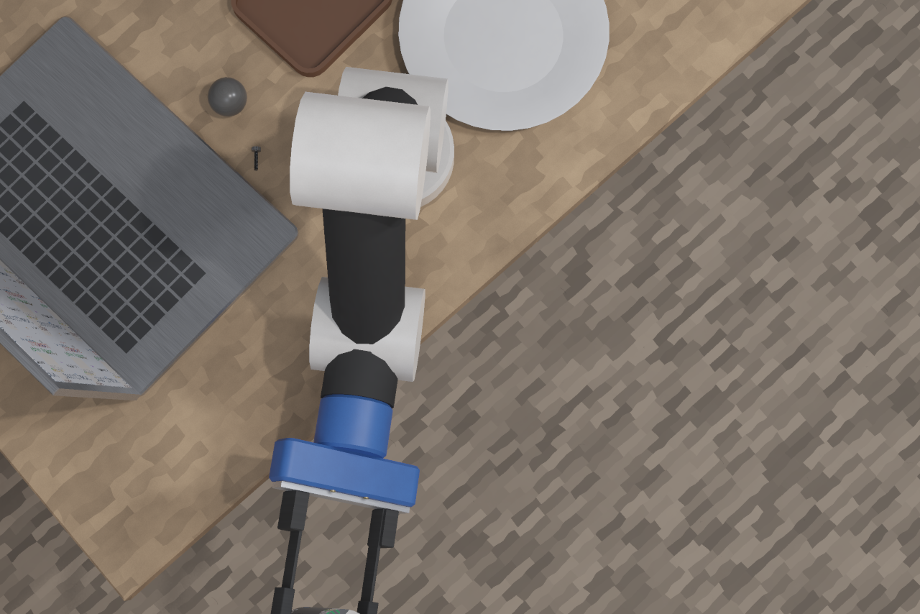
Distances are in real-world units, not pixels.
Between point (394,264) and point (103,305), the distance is 0.4 m.
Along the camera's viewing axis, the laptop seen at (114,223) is 1.3 m out.
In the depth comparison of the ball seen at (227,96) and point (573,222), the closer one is the ball seen at (227,96).
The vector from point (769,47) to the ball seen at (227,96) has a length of 1.3 m.
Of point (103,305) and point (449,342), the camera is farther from point (449,342).
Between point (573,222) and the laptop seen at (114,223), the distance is 1.1 m.
